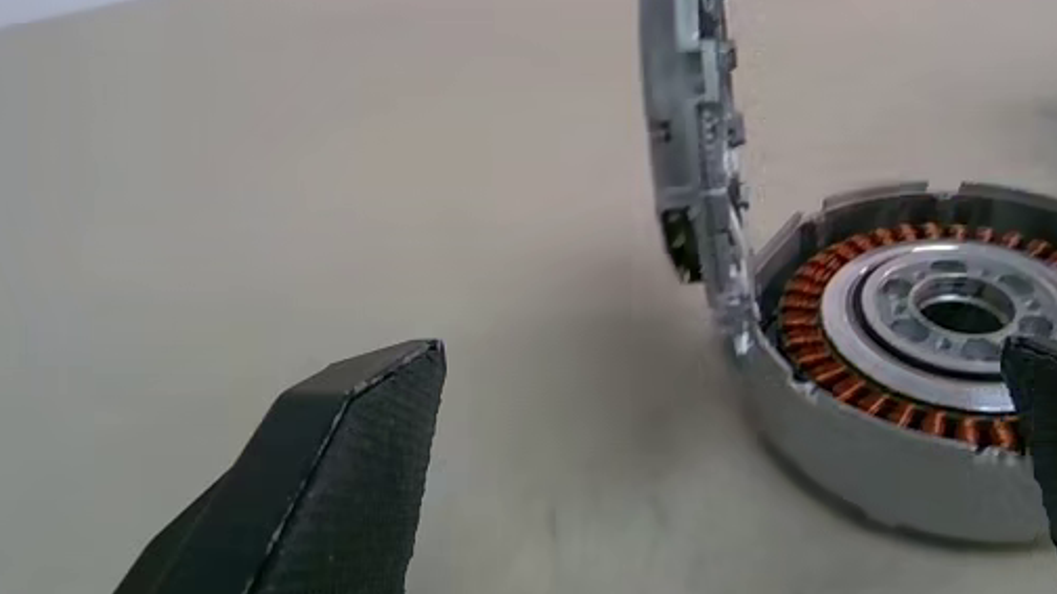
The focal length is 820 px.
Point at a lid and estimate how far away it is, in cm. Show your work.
Pixel: (695, 120)
Endpoints: (645, 90), (730, 83)
Apparent size = √((730 − 645)² + (90 − 83)²) = 85 px
Actual size ≈ 1.2 cm
Depth = focal length × actual size / apparent size = 820 × 1.2 / 85 = 11.6 cm
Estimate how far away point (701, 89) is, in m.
0.11
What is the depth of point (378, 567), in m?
0.08
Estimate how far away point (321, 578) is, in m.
0.07
